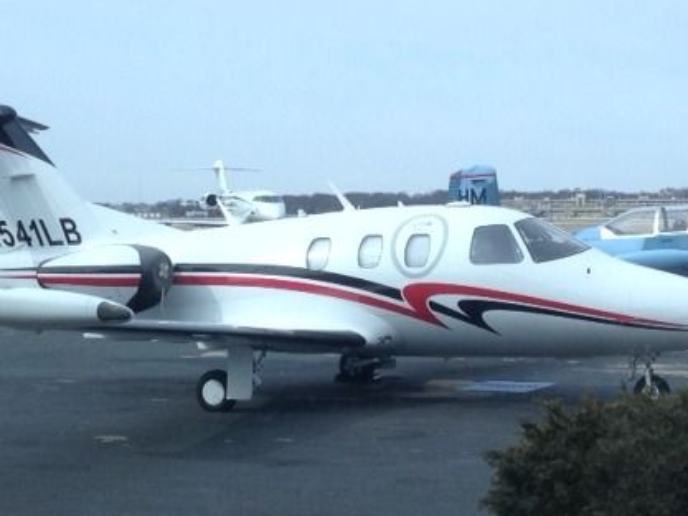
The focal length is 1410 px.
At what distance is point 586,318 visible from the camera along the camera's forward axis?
48.4 feet

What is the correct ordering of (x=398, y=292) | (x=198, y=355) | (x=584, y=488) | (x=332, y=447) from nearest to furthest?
(x=584, y=488)
(x=332, y=447)
(x=398, y=292)
(x=198, y=355)

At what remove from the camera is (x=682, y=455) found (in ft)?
14.8

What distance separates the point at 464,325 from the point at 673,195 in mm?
40527

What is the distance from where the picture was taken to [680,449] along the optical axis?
455cm

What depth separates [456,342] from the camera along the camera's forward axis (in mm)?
15529

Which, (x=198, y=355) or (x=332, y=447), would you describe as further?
(x=198, y=355)

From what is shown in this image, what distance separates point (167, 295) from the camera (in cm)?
1642

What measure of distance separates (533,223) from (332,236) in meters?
2.34

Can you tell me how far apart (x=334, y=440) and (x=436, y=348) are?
267 centimetres

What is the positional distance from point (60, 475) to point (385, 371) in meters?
7.09

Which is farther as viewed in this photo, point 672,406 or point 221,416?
point 221,416

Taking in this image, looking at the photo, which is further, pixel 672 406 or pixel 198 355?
pixel 198 355

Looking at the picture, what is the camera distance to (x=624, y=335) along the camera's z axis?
575 inches

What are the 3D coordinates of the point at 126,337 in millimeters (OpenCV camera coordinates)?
(-2349, 856, 15327)

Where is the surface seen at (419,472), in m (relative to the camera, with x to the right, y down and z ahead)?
(0.63, 1.79, 11.72)

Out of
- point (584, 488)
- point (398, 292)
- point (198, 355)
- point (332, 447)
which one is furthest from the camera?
point (198, 355)

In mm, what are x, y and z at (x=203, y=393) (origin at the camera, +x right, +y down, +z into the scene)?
(-1529, 1477, 15440)

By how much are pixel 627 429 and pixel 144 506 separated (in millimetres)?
6321

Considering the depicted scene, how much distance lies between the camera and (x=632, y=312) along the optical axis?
1448 centimetres

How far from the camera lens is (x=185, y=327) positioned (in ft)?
48.8

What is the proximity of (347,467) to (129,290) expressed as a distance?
4.93 meters

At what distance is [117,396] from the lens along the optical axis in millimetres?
16799
